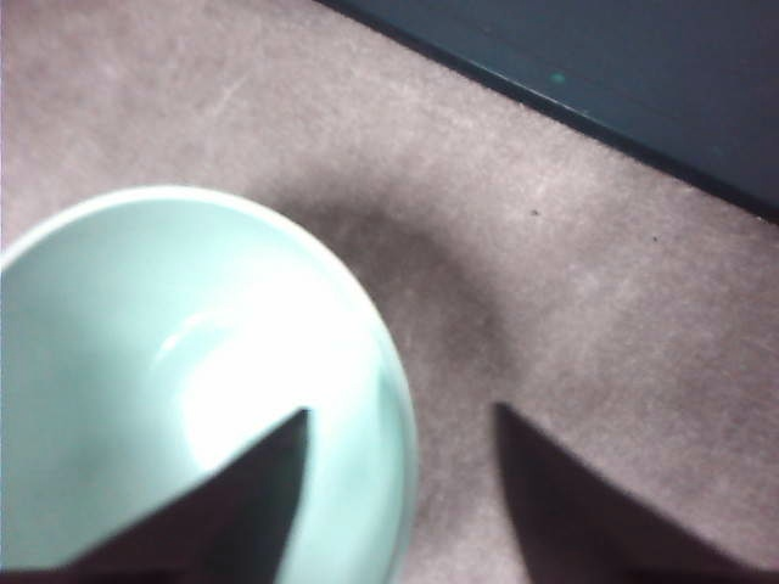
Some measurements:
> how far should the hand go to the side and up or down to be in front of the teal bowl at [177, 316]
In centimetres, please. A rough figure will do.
7 left, 1 up
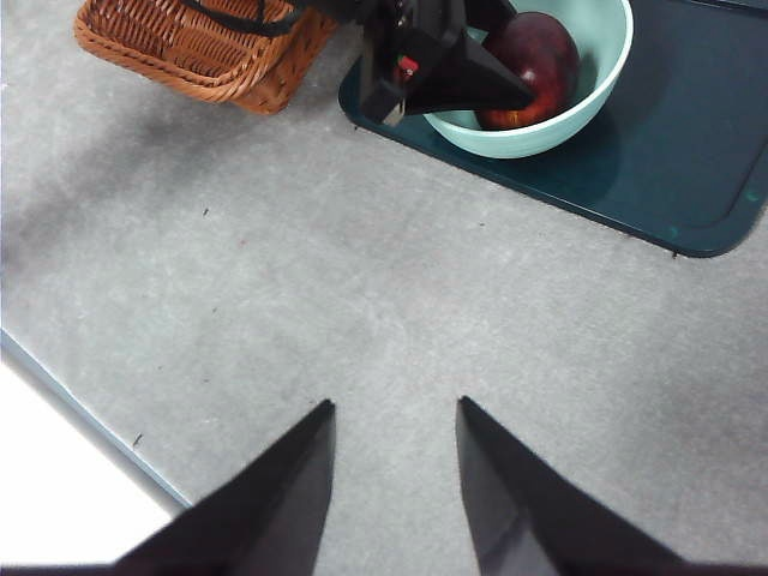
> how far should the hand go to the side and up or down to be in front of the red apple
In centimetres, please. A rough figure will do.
7 right, 9 up
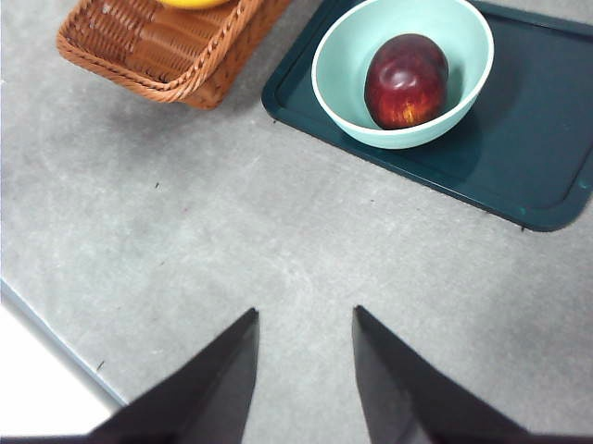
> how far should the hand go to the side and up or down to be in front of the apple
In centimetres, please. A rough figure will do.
7 right, 7 up
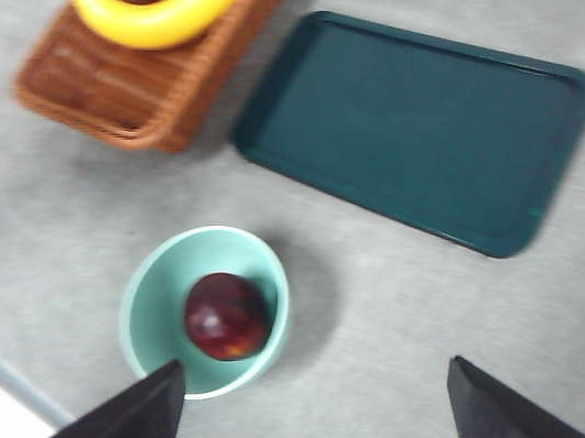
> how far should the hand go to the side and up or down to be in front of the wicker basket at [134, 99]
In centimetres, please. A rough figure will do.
18 left, 4 up
